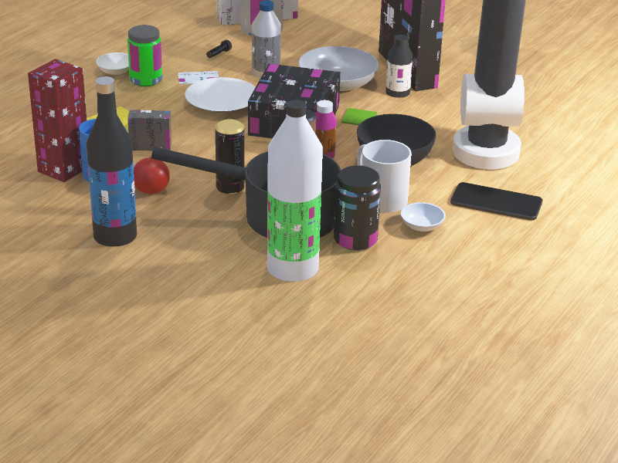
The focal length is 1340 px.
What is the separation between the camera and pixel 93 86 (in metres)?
2.824

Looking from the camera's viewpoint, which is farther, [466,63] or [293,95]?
[466,63]

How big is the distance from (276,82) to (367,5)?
0.616 m

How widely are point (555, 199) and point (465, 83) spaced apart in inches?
10.90

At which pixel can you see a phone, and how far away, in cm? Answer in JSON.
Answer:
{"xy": [497, 201], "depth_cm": 246.0}

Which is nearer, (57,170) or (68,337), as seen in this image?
(68,337)

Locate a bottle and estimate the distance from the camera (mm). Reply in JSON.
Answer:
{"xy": [326, 126], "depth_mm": 2547}

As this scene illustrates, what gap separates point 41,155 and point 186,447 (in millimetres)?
817

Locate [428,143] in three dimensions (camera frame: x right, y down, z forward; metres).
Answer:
(0.230, -0.169, 2.585)

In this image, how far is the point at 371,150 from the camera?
244.9 centimetres

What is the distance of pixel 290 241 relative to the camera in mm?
2201

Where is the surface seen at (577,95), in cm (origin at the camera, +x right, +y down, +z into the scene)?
(57.0, -29.0, 284.4)

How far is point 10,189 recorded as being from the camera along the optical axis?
247.0 centimetres

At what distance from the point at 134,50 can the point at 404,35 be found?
560 millimetres

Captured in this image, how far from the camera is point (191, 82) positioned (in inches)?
112.11

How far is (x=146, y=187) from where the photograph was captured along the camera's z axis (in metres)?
2.435

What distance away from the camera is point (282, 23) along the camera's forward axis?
3067 millimetres

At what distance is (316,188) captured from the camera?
2166mm

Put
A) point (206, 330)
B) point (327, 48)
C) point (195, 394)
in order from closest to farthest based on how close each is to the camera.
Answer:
point (195, 394), point (206, 330), point (327, 48)
